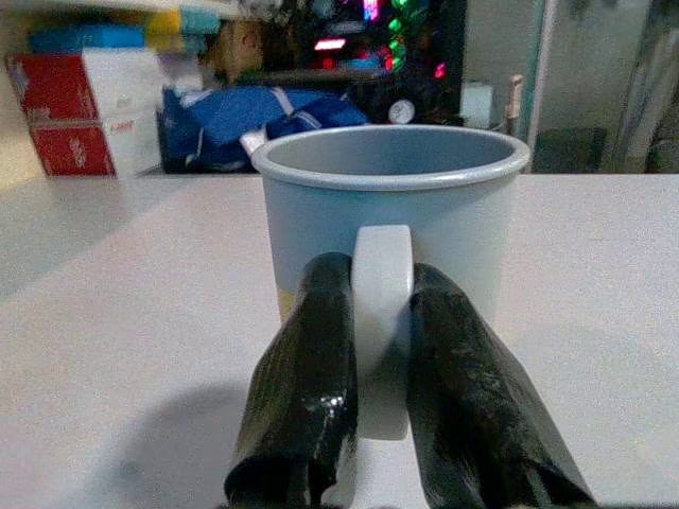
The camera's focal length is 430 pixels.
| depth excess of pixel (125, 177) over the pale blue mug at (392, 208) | 24.1 inches. |
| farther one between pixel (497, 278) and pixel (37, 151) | Pixel (37, 151). |
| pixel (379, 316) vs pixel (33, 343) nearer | Pixel (379, 316). |
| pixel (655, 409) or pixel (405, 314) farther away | Pixel (655, 409). |
